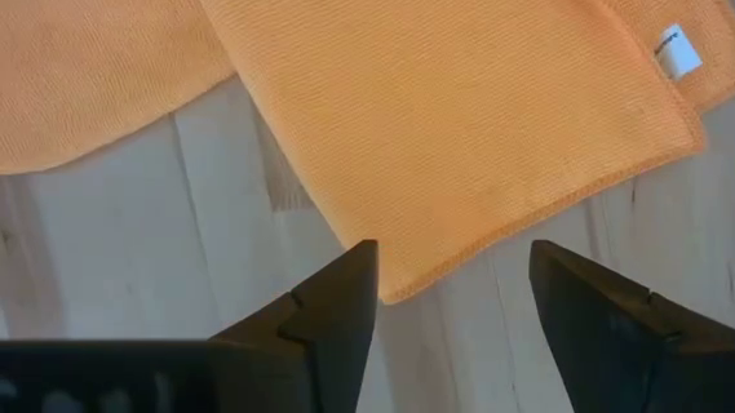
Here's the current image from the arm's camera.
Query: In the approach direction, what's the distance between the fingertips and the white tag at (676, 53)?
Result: About 0.101 m, forward only.
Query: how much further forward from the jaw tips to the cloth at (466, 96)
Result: About 0.098 m along the axis.
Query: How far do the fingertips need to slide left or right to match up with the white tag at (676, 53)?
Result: Something like 0.107 m right.
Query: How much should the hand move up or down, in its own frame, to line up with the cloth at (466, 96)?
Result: It's 0.026 m up in the gripper's frame.
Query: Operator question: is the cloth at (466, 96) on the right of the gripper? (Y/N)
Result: Y
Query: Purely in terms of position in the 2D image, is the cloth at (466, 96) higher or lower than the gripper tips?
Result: The cloth at (466, 96) is higher in the 2D image.
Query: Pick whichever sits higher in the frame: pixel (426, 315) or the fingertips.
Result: The fingertips are higher in the frame.
